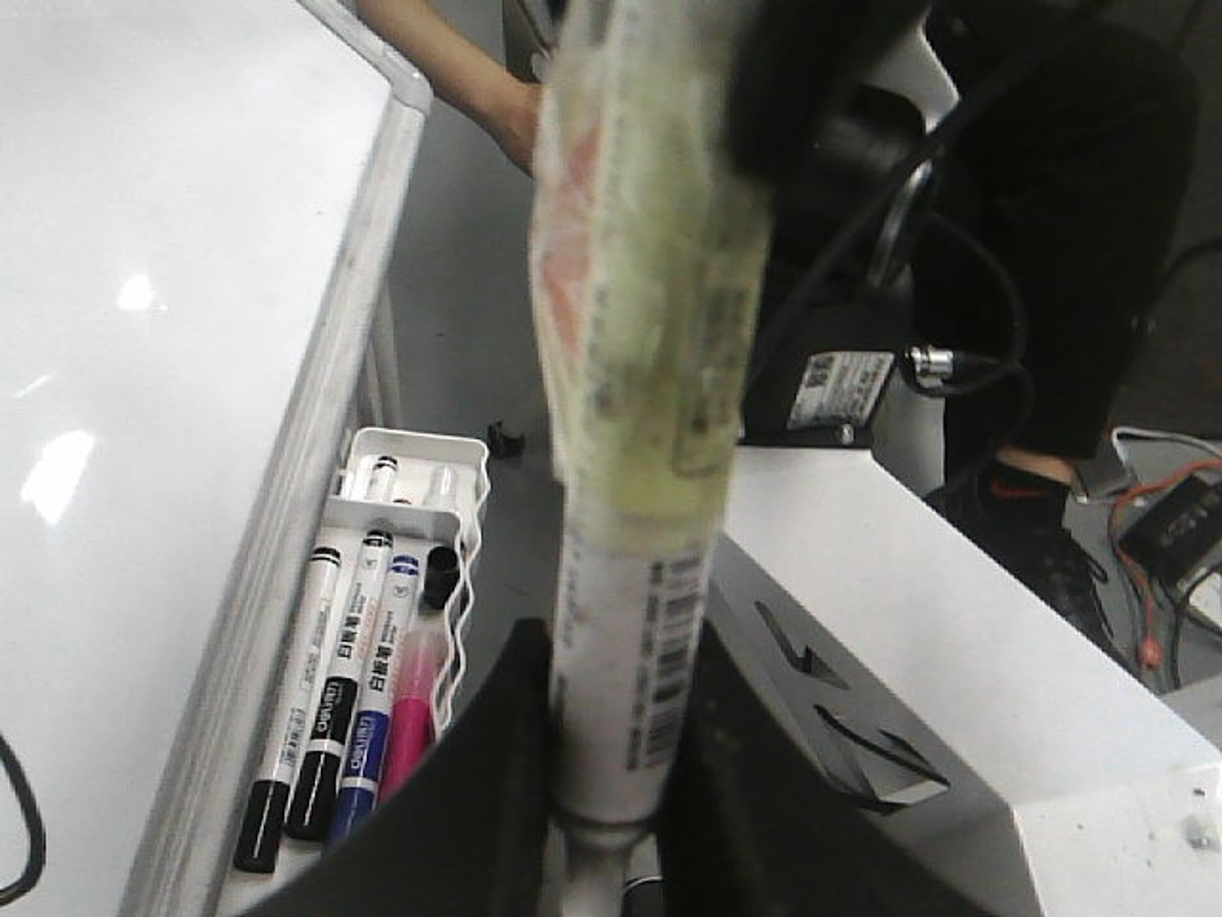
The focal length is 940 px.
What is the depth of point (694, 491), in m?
0.080
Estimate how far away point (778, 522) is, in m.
0.438
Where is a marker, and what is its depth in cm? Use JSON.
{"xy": [256, 851], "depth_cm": 35.6}
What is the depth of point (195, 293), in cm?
29.0
